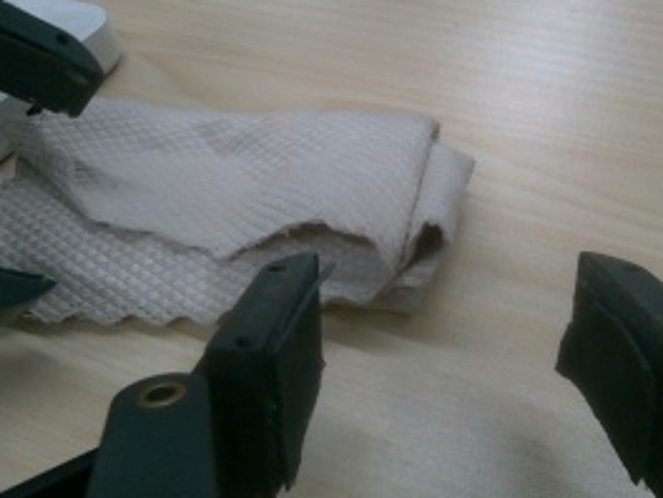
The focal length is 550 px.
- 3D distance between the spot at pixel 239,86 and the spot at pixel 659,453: 18.8 centimetres
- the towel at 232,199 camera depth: 16.2 centimetres
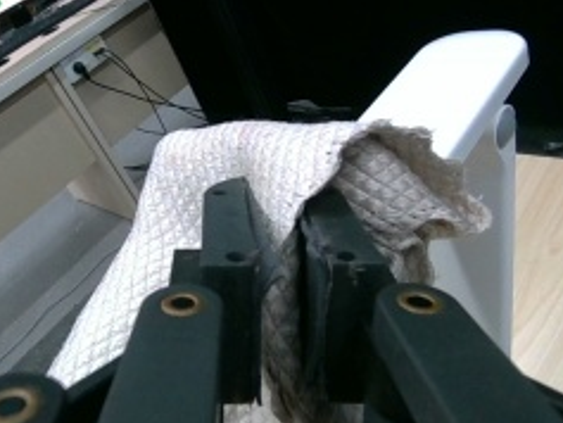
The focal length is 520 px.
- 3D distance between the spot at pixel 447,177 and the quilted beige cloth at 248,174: 4.6 centimetres
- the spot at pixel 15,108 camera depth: 146.3 centimetres
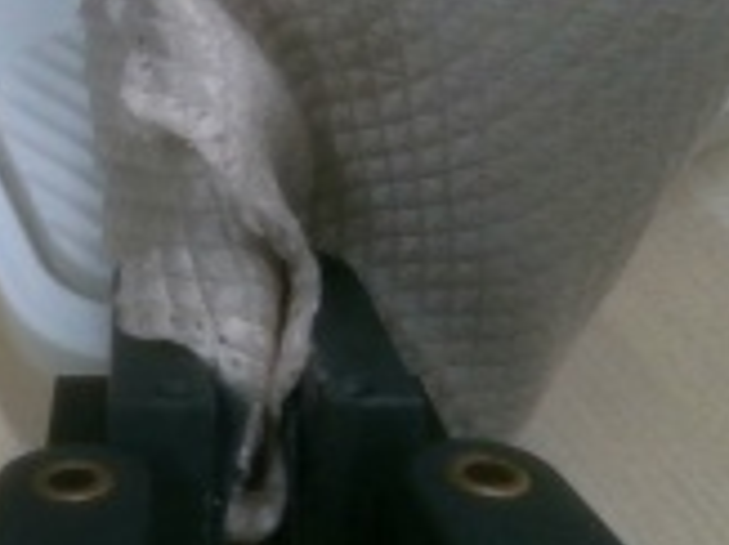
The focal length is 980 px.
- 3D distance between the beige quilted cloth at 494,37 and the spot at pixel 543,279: 2.5 centimetres
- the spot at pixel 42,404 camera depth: 12.0 centimetres
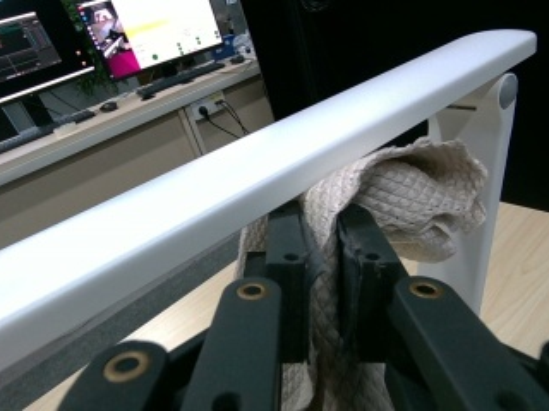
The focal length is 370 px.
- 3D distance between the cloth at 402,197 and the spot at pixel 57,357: 172.9 centimetres
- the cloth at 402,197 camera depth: 11.4 centimetres
